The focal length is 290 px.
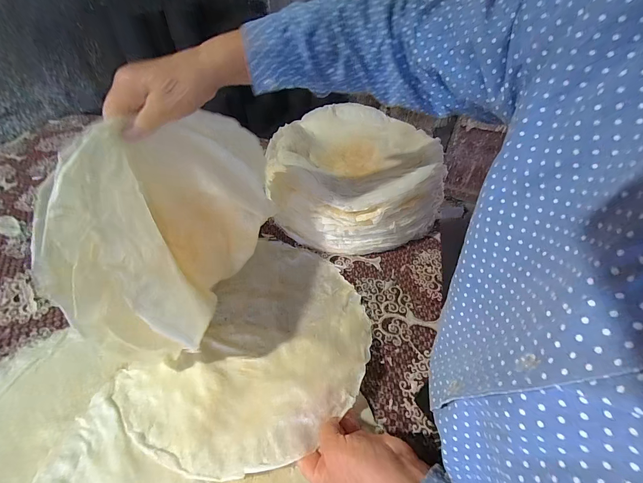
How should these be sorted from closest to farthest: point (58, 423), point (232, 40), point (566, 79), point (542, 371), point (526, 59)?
point (542, 371), point (566, 79), point (526, 59), point (232, 40), point (58, 423)

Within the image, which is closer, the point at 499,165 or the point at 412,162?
the point at 499,165

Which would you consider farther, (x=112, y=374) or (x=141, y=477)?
(x=112, y=374)

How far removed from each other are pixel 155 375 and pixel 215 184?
257 mm

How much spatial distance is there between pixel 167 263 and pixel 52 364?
230mm

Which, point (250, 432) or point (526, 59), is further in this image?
point (250, 432)

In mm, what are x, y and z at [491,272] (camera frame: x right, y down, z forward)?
(131, 23, 223)

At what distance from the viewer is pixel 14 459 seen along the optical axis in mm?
313

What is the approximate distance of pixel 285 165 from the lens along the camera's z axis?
0.52 metres

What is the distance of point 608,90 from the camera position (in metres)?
0.15

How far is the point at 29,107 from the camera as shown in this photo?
32.82 inches

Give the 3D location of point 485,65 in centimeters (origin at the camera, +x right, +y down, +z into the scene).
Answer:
(12.8, -13.7, 22.6)

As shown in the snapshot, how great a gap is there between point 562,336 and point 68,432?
1.564 ft

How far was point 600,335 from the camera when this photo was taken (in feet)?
0.42

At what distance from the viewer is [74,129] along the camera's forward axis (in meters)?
0.84

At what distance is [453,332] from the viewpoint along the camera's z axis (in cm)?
24.9

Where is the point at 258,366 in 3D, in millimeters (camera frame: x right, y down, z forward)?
(-83, 166, 385)

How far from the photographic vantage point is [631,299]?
0.396 ft

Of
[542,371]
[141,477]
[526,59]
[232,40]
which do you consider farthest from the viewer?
[141,477]

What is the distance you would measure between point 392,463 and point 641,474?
18.3 cm

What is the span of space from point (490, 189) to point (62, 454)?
498 millimetres

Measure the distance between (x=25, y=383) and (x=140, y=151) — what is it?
33.2cm

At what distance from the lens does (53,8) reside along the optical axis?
81.2 cm
